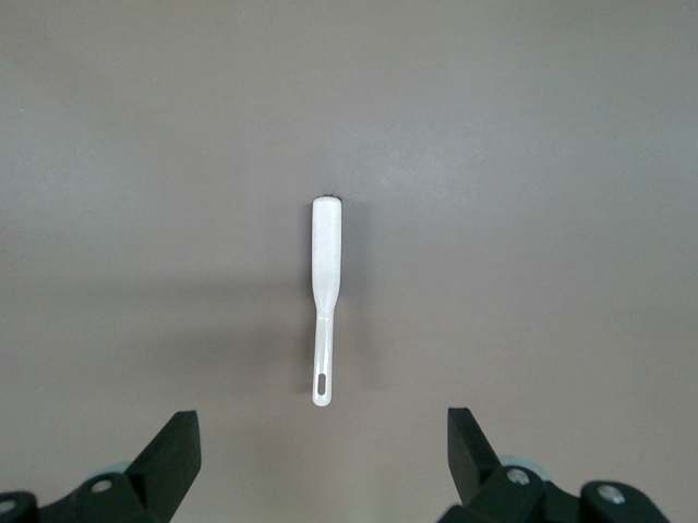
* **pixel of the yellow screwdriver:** yellow screwdriver not visible
* **the surface at x=470, y=393 z-depth:** 641 millimeters
* **viewer distance to the table at pixel x=322, y=432:** 647 millimeters
* **depth to the surface at x=488, y=134:** 594 millimeters
